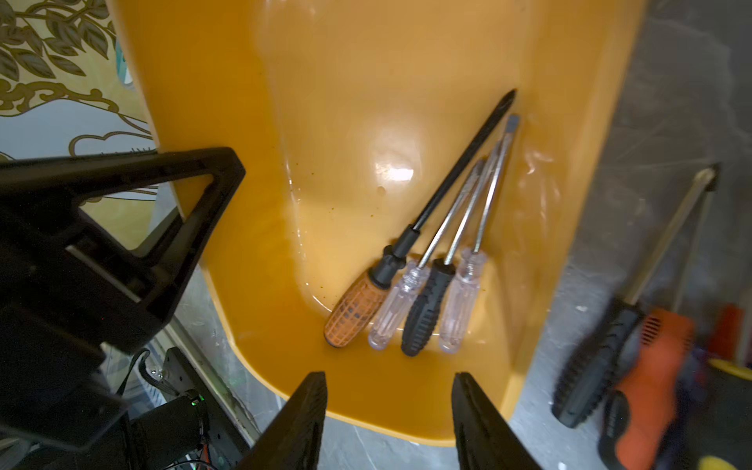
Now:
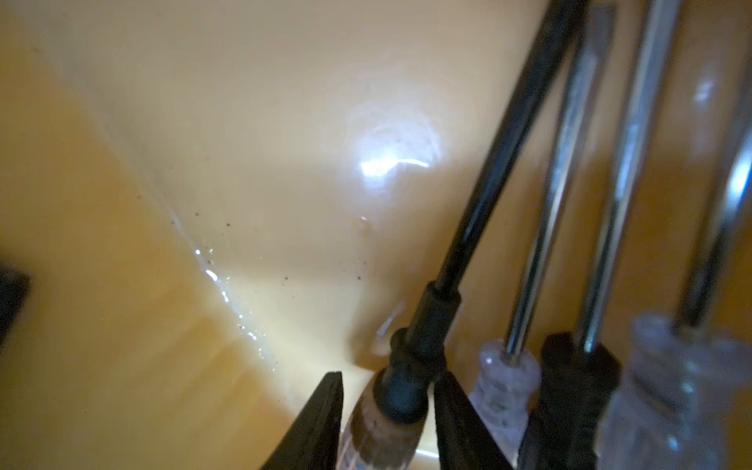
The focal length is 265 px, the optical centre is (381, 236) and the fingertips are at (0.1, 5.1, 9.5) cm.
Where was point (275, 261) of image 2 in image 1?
[330, 198]
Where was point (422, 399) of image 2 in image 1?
[387, 279]
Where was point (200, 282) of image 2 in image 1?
[286, 198]
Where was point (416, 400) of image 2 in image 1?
[388, 278]
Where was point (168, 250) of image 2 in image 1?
[277, 178]
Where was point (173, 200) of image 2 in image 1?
[289, 153]
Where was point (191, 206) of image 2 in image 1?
[295, 159]
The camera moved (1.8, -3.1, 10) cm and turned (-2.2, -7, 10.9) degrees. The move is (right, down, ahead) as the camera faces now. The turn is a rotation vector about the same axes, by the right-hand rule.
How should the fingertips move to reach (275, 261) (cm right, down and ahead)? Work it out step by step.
Same point in image 1: (330, 198)
Lens distortion: small
Without the rotation = (330, 198) rotated by (2.2, 7, -10.9) degrees = (355, 196)
Shift in x = 355 - 275 = 80 px
Pixels from centre = 355 - 381 = -26 px
Depth = (focal length * move right - pixels from centre * move ahead) / shift = (265 * 1.8 - (-26) * 10) / 80 = (477 - (-260)) / 80 = 737 / 80 = 9.2 cm
Right of the camera = (x - centre x) * depth / focal length = (275 - 381) * 9.2 / 265 = -3.7 cm
Down from the camera = (y - centre y) * depth / focal length = (261 - 236) * 9.2 / 265 = 0.9 cm
From the fingertips = (right, down, depth) - fingertips = (-3.7, 0.9, 9.2) - (0.1, 5.1, 9.5) = (-3.8, -4.2, -0.3) cm
If I closed now, would that point be between the fingertips? no
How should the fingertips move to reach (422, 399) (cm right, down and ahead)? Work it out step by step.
Same point in image 1: (387, 279)
Lens distortion: small
Without the rotation = (387, 279) rotated by (2.2, 7, -10.9) degrees = (426, 264)
Shift in y = 264 - 399 = -135 px
Pixels from centre = 264 - 236 = 28 px
Depth = (focal length * move down - pixels from centre * move ahead) / shift = (265 * (-3.1) - 28 * 10) / (-135) = (-821.5 - 280) / (-135) = -1101.5 / (-135) = 8.2 cm
Right of the camera: about 1.2 cm
Down from the camera: about 4.7 cm
From the fingertips = (right, down, depth) - fingertips = (1.2, 4.7, 8.2) - (0.1, 5.1, 9.5) = (1.1, -0.4, -1.3) cm
If I closed now, would that point be between the fingertips? yes
